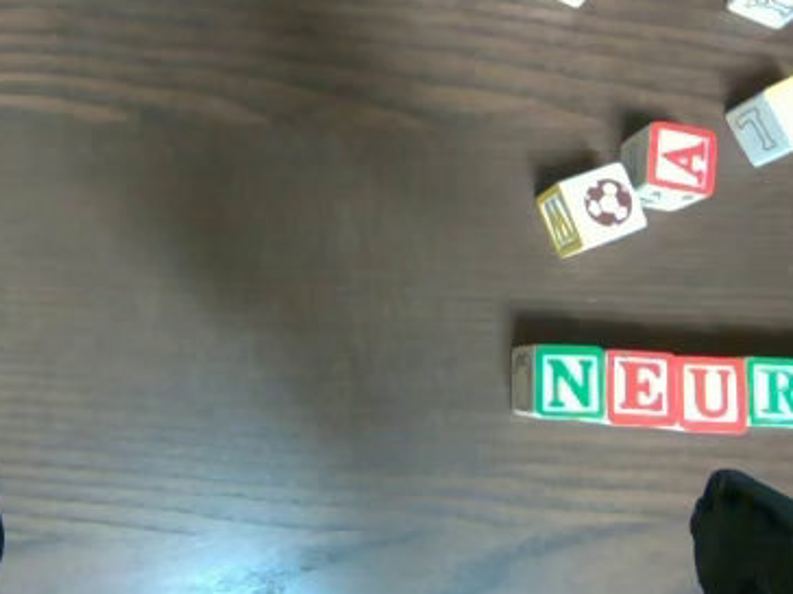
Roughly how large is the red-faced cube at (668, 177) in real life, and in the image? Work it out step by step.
Actual size ~ 3.8 cm
Endpoints: (668, 122), (668, 209)
Size in the image = 209 - 122 = 87 px
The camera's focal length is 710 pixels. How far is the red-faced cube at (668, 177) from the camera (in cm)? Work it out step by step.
Distance from the camera = focal length * actual size / size in the image = 710 * 3.8 / 87 = 31.0 cm
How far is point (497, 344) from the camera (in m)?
0.316
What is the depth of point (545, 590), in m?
0.300
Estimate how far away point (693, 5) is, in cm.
35.2
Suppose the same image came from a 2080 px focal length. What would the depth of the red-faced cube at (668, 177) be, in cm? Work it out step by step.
Distance from the camera = focal length * actual size / size in the image = 2080 * 3.8 / 87 = 90.9 cm
